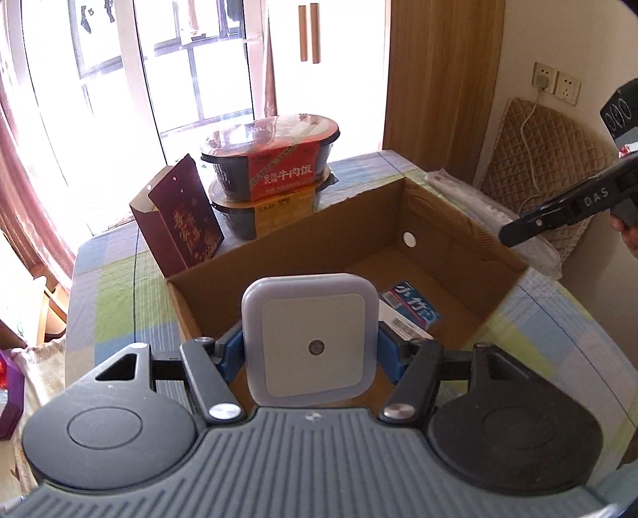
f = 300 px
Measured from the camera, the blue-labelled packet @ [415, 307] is 360 mm away.
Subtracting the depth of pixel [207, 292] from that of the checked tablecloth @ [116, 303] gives 99 mm.
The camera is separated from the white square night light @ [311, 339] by 119 mm.
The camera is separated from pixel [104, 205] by 1430 mm.
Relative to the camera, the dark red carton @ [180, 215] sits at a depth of 366 mm.
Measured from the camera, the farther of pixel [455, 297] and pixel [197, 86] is pixel [197, 86].
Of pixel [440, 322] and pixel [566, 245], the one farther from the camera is pixel [566, 245].
